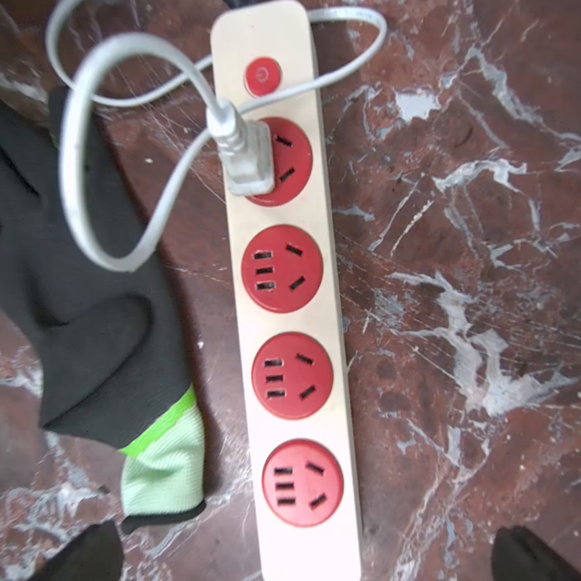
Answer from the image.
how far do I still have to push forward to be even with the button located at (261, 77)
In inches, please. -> 5.5
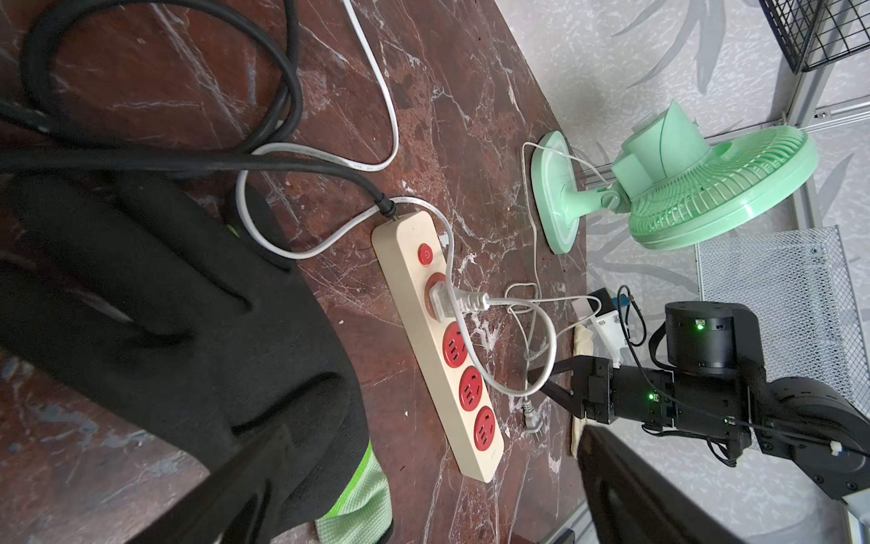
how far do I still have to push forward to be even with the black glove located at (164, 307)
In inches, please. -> 1.8
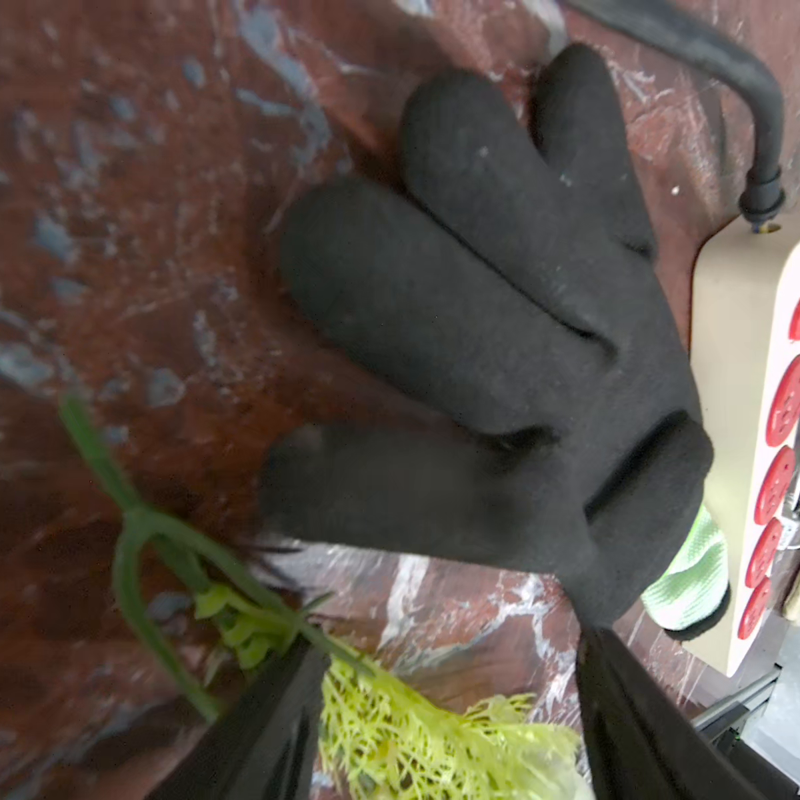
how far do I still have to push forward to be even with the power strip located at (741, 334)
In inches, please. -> 3.6
